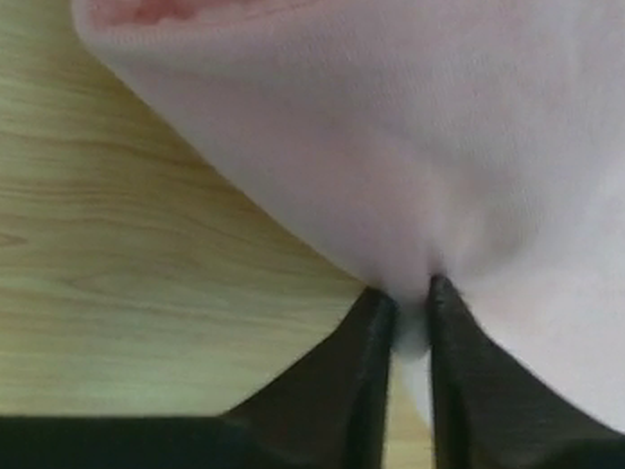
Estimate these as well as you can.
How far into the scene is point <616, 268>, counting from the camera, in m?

0.160 m

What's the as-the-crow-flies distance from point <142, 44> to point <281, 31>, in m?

0.020 m

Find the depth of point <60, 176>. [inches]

4.7 in

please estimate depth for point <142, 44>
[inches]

4.1 in

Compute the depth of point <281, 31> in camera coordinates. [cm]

10.7 cm

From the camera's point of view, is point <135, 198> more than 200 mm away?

No

